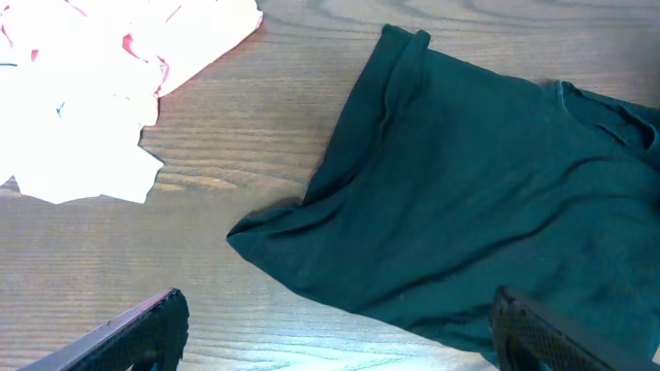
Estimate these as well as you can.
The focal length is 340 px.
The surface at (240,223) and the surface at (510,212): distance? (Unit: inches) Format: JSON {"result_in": 12}
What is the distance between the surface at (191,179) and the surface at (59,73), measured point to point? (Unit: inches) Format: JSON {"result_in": 8}
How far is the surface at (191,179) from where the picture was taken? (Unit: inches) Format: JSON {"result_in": 15}
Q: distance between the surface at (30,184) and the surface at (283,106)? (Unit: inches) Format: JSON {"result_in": 12}
